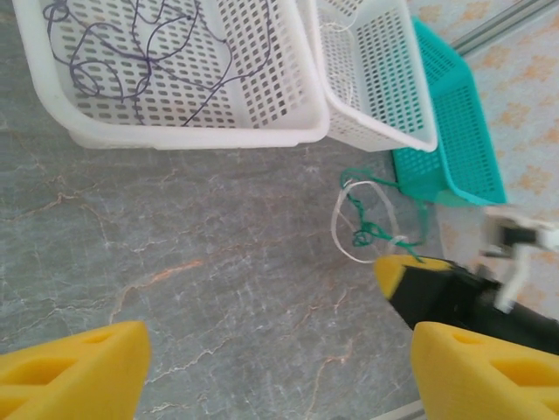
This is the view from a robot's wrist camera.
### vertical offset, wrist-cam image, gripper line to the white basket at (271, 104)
1.0 centimeters up.

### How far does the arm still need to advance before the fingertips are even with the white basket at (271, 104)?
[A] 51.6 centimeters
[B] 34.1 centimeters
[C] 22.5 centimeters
B

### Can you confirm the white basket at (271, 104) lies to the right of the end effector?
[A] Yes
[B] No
B

